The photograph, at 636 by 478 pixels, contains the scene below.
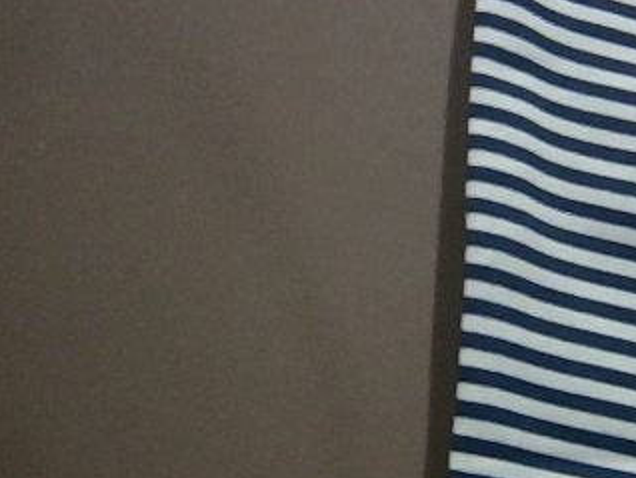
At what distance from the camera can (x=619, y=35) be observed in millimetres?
189

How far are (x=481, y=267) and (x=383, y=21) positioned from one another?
0.175 feet

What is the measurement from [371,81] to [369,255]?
35 millimetres

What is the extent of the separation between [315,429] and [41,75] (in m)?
0.08

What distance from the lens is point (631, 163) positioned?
0.602 feet

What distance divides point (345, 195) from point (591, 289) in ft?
0.17

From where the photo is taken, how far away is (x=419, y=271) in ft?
0.58

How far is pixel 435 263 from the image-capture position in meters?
0.18

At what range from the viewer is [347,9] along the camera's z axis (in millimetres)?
187

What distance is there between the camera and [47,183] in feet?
0.58

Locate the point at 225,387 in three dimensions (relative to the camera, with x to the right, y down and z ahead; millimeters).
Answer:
(-17, 27, 172)

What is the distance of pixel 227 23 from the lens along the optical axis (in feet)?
0.61

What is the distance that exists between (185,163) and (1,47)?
0.04m

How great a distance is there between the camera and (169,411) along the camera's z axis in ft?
0.56

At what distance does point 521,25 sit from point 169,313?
8.9cm

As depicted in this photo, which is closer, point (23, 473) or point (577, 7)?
point (23, 473)

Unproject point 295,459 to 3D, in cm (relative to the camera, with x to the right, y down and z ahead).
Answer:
(-0.4, 4.0, 17.0)

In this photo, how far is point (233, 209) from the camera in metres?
0.18

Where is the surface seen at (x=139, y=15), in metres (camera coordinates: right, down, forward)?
(-0.034, -0.043, 0.185)
